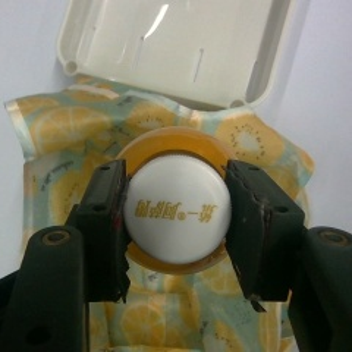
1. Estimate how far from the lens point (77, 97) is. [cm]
21.3 centimeters
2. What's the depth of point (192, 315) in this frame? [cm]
28.9 centimeters
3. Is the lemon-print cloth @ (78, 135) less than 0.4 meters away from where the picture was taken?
yep
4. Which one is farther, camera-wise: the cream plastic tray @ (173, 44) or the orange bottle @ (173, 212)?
the cream plastic tray
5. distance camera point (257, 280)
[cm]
8.1 centimeters
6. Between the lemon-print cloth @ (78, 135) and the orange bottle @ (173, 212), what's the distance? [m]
0.128 meters
